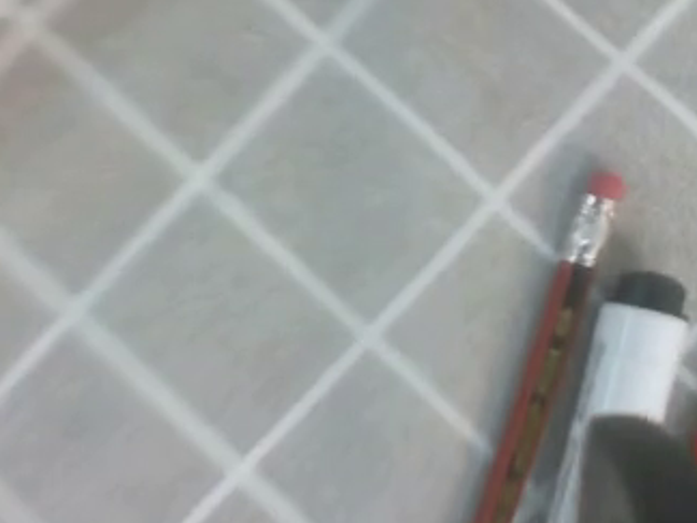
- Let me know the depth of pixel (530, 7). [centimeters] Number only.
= 27.5
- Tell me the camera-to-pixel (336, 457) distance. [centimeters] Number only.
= 27.2
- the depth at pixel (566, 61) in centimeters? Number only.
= 27.6
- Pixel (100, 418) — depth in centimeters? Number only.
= 26.8
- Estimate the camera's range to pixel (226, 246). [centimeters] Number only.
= 27.1
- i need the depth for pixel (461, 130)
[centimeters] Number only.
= 27.4
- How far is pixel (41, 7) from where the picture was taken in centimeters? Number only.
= 26.8
